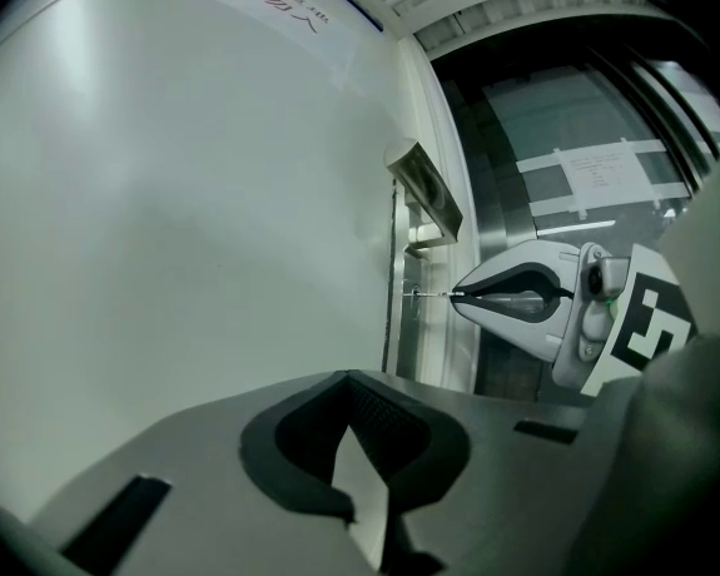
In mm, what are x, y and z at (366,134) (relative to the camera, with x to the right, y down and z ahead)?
(9, -173, 177)

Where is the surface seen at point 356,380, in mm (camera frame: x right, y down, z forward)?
(-2, 50, 98)

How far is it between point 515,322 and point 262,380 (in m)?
0.187

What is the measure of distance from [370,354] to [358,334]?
25 mm

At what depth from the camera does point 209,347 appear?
7.7 cm

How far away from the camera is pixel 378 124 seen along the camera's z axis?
198mm

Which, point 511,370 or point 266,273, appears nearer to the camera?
point 266,273

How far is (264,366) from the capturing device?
0.321 ft

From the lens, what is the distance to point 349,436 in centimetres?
14.7

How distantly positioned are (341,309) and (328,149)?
13.6cm

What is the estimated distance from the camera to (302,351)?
0.117 metres

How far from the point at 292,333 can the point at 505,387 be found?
0.573 metres

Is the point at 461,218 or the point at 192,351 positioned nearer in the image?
the point at 192,351

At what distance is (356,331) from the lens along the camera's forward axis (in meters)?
0.155

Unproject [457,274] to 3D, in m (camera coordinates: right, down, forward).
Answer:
(0.142, -0.018, 0.260)

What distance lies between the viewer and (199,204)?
2.85 inches

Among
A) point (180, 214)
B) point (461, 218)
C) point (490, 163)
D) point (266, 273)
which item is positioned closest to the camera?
point (180, 214)

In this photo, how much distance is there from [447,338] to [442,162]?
0.290 metres

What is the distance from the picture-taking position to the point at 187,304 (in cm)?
7.0

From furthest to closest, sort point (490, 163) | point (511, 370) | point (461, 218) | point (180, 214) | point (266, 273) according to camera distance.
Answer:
point (490, 163)
point (511, 370)
point (461, 218)
point (266, 273)
point (180, 214)

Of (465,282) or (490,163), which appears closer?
(465,282)

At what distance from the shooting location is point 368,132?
181 mm

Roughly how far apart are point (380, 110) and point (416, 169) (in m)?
0.198
